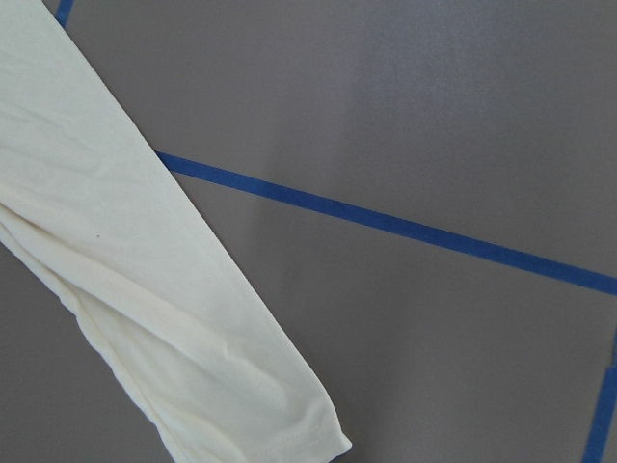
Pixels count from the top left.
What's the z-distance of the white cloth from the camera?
0.264 metres
